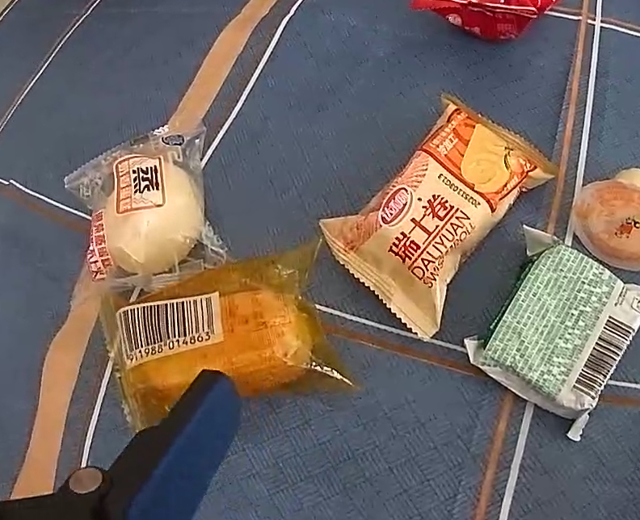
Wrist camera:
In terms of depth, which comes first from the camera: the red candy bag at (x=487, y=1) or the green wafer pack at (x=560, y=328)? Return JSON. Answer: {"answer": "green wafer pack"}
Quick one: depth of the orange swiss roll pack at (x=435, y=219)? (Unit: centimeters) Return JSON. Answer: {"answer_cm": 19.1}
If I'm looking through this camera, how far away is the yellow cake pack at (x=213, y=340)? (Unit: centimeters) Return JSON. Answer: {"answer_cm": 18.3}
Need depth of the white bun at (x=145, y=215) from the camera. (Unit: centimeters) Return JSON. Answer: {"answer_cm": 21.2}
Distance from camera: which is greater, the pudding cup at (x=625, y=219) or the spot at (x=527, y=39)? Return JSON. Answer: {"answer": "spot at (x=527, y=39)"}
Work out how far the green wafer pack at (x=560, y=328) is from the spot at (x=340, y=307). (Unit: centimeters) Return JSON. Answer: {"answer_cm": 9.6}
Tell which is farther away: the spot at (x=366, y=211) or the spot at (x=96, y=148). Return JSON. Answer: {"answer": "spot at (x=96, y=148)"}
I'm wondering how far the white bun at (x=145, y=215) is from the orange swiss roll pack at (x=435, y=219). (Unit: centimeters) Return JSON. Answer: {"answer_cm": 12.6}
